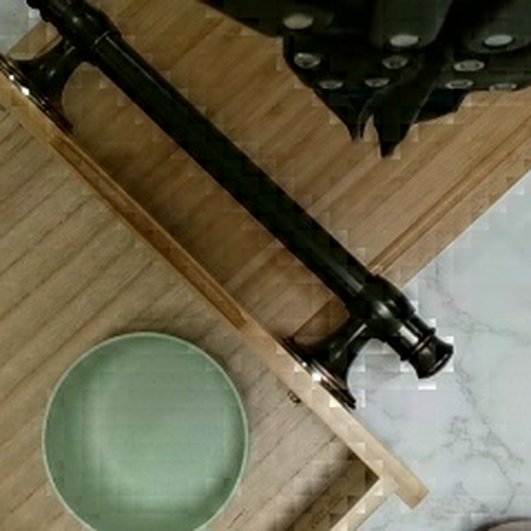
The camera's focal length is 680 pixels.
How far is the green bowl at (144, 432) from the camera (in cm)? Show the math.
Real size ≈ 11.2 cm
Opposite edges: (45, 431), (246, 431)
Size in the image = 246 − 45 = 201 px
Depth = focal length × real size / size in the image = 680 × 11.2 / 201 = 37.9 cm
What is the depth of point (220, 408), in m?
0.41
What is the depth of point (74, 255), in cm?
43.1
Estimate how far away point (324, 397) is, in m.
0.33
